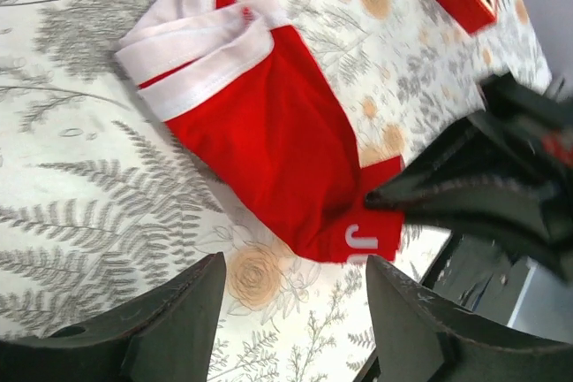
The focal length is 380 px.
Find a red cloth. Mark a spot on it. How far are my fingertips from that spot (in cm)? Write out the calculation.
Where the fingertips would meet: at (293, 264), depth ≈ 14.9 cm
Red cloth: at (221, 65), depth ≈ 20.9 cm
Forward = object depth − fingertip depth = 20.9 − 14.9 = 6.0 cm
Right of the fingertips ≈ -4.1 cm
Down from the fingertips ≈ -10.1 cm
Total distance = √(forward² + right² + down²) = √(6.0² + (-4.1)² + (-10.1)²) = 12.4 cm
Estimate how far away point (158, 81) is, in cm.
20.0
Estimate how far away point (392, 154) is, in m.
0.344
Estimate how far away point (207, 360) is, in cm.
12.2
